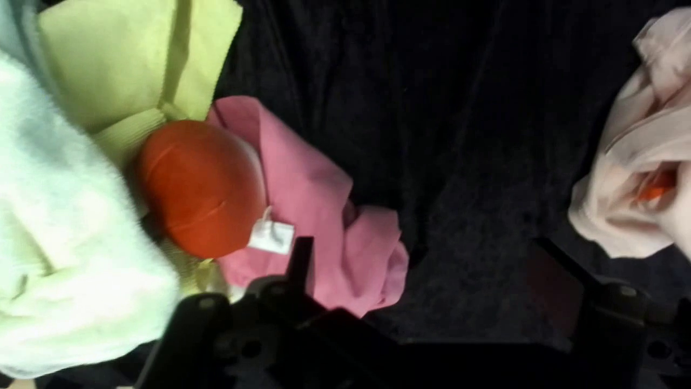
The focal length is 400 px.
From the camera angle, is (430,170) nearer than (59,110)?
No

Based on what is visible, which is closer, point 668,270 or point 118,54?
point 118,54

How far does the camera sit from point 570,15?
262mm

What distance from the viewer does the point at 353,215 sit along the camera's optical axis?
0.274 meters

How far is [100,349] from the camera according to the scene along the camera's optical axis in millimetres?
228

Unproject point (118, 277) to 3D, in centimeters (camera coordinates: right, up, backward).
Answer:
(-12.0, -4.2, -20.7)

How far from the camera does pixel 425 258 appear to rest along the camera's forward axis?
337 mm

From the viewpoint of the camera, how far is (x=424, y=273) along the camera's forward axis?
342 millimetres

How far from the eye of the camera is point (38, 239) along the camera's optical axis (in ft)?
0.633

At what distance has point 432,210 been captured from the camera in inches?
12.56

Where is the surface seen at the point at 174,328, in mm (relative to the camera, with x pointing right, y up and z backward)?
(-42, -32, -96)

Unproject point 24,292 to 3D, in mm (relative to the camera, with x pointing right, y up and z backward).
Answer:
(-169, -50, -207)

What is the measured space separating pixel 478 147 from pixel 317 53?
13.6cm

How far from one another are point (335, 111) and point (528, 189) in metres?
0.162

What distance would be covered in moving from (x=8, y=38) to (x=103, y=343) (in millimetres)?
163

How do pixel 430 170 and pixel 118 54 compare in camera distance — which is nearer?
pixel 118 54

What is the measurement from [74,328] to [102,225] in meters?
0.071

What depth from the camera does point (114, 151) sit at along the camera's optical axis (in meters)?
0.220

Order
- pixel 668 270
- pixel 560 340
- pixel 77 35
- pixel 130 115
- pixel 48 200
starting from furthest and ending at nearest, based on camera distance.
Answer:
1. pixel 560 340
2. pixel 668 270
3. pixel 130 115
4. pixel 77 35
5. pixel 48 200

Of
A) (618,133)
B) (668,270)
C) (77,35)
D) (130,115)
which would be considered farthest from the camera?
(668,270)

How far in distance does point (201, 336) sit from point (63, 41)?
0.645 ft

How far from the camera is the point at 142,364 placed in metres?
0.385

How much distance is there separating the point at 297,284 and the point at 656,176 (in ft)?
0.842
